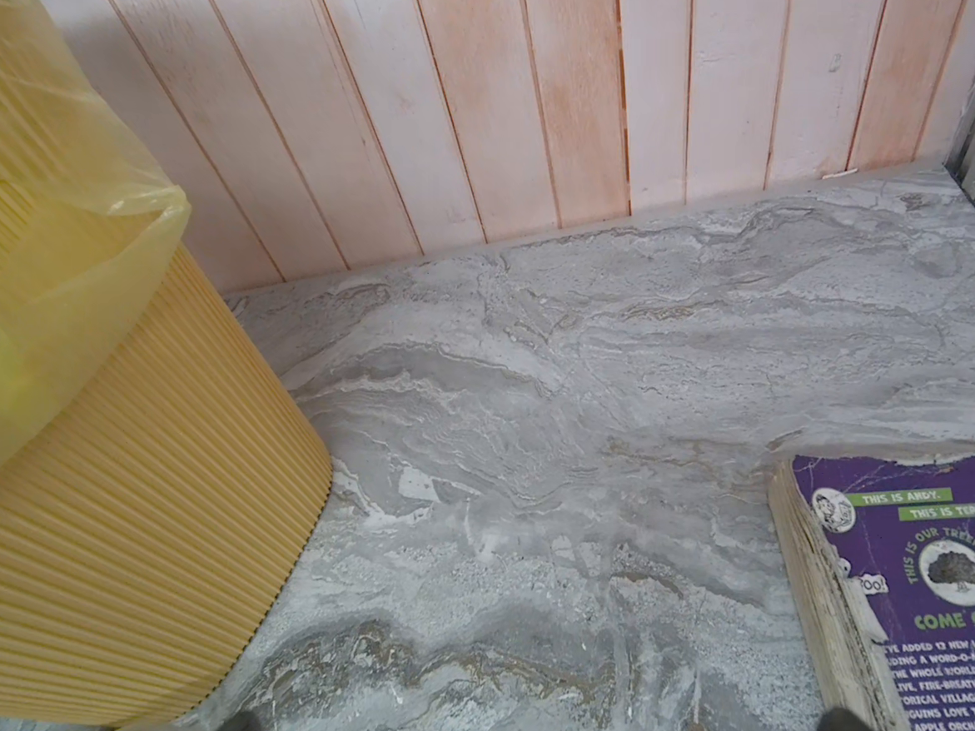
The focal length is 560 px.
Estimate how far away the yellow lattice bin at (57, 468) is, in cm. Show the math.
Actual size ≈ 27.5 cm
Opposite edges: (54, 27), (54, 719)
Apparent size = 719 − 27 = 692 px
Distance from the camera = focal length × actual size / apparent size = 560 × 27.5 / 692 = 22.3 cm
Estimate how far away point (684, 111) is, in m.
0.450
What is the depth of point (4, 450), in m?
0.187
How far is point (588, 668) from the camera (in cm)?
29.2
